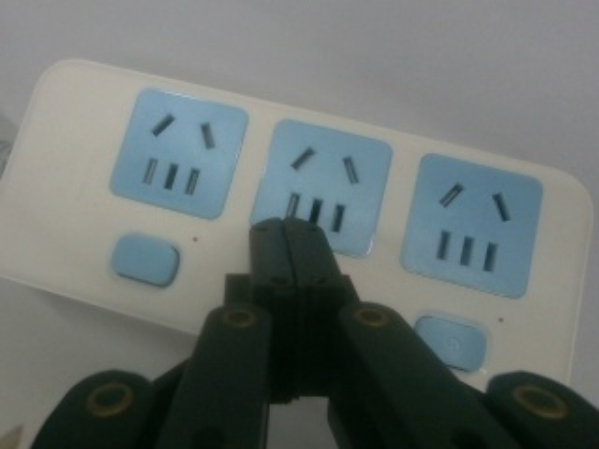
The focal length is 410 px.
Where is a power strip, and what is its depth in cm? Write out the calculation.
Pixel: (160, 161)
Endpoints: (8, 166), (581, 297)
Apparent span = sqrt((581 - 8)^2 + (297 - 166)^2) = 588 px
Actual span ≈ 16.4 cm
Depth = focal length * actual span / apparent span = 410 * 16.4 / 588 = 11.4 cm
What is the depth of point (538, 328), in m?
0.105
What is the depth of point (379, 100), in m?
0.150
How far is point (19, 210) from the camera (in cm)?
11.8
